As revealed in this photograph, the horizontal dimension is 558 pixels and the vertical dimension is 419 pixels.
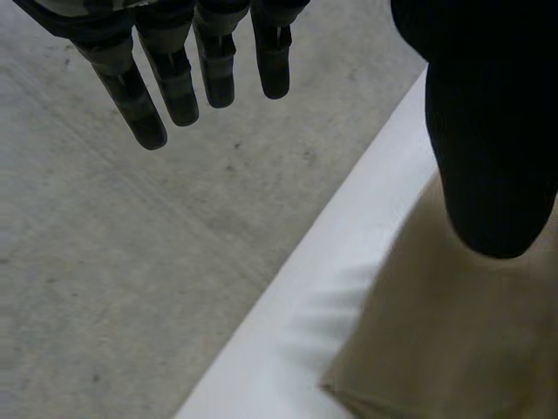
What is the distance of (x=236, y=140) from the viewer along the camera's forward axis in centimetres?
52.4

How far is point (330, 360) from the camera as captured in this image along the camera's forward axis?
200 millimetres

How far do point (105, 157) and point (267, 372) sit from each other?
0.348m

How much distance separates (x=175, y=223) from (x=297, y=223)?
0.589 feet

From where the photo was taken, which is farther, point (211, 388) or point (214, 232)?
point (214, 232)

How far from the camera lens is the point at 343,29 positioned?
672mm

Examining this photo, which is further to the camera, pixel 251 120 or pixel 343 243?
pixel 251 120

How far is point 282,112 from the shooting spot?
568mm

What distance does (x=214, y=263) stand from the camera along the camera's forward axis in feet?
1.524

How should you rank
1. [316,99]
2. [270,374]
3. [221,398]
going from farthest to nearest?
[316,99]
[221,398]
[270,374]

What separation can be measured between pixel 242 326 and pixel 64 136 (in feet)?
1.099

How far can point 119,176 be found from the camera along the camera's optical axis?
0.449m

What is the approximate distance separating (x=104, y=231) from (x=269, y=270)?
223 mm

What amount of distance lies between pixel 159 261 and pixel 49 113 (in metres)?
0.239

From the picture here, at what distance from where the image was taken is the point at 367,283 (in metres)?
0.231

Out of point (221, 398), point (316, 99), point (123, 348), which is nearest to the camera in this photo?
point (221, 398)

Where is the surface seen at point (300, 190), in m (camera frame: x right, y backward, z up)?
(0.032, -0.542, 0.034)

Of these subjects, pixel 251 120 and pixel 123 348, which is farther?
pixel 251 120

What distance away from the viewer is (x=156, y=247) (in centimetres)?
44.3

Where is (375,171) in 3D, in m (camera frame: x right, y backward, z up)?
(0.121, -0.436, 0.052)

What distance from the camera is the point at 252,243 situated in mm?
491

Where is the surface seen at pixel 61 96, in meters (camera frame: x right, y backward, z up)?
(-0.289, -0.449, 0.153)

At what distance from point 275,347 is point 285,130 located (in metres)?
0.370
